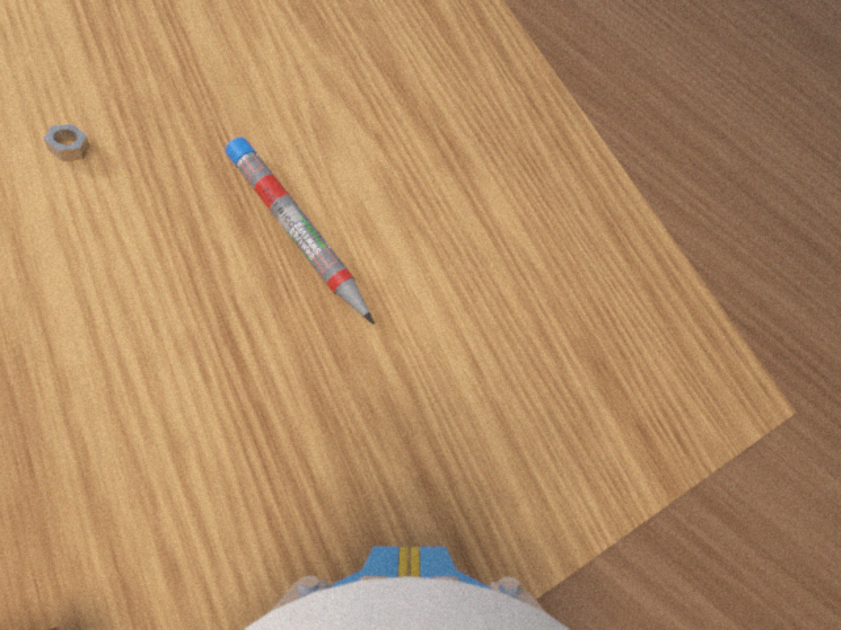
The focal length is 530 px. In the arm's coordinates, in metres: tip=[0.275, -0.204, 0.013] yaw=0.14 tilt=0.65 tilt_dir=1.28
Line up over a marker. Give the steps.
Marker: at (296, 225)
Spot straight below the gripper: (369, 578)
Offset right in the picture ≈ -0.040 m
Offset up in the picture ≈ 0.132 m
Picture right, in the arm's axes = (cos(yaw), sin(yaw)) = (cos(0.14), sin(0.14)) = (0.990, 0.140)
Picture up, in the arm's axes = (-sin(yaw), cos(yaw)) = (-0.140, 0.990)
Move = offset right × picture right + offset up × picture up = -0.040 × (0.990, 0.140) + 0.132 × (-0.140, 0.990) = (-0.058, 0.125) m
Target = tip + move = (0.275, -0.204) + (-0.058, 0.125) = (0.217, -0.079) m
Length of the move = √((-0.058)² + 0.125²) = 0.138 m
Lined up already (within 0.02 m)? 0.138 ≥ 0.02, so no
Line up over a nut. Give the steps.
Nut: at (66, 135)
Spot straight below the gripper: (369, 578)
Offset right in the picture ≈ -0.135 m
Offset up in the picture ≈ 0.159 m
Picture right, in the arm's axes = (cos(yaw), sin(yaw)) = (cos(0.14), sin(0.14)) = (0.990, 0.140)
Picture up, in the arm's axes = (-sin(yaw), cos(yaw)) = (-0.140, 0.990)
Move = offset right × picture right + offset up × picture up = -0.135 × (0.990, 0.140) + 0.159 × (-0.140, 0.990) = (-0.156, 0.139) m
Target = tip + move = (0.275, -0.204) + (-0.156, 0.139) = (0.119, -0.065) m
Length of the move = √((-0.156)² + 0.139²) = 0.209 m
Lined up already (within 0.02 m)? 0.209 ≥ 0.02, so no
